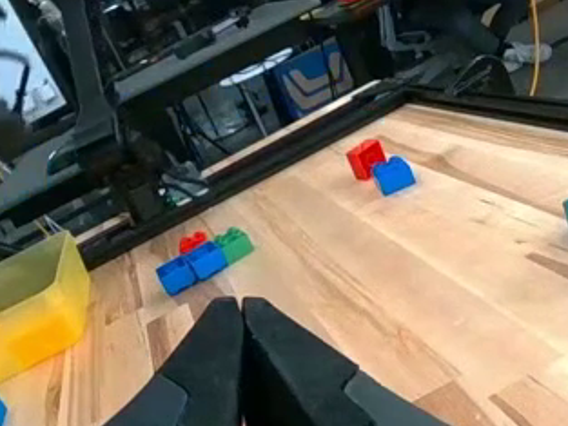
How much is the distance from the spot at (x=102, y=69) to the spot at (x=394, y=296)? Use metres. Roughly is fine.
0.49 m
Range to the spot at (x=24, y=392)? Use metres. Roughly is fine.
0.51 m
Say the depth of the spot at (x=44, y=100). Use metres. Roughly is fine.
3.28 m
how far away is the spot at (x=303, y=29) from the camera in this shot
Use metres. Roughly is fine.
1.13 m
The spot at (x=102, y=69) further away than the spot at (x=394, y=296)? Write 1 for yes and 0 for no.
1
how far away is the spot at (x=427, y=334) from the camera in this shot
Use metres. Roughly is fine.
0.38 m
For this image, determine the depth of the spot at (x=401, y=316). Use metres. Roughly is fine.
0.41 m
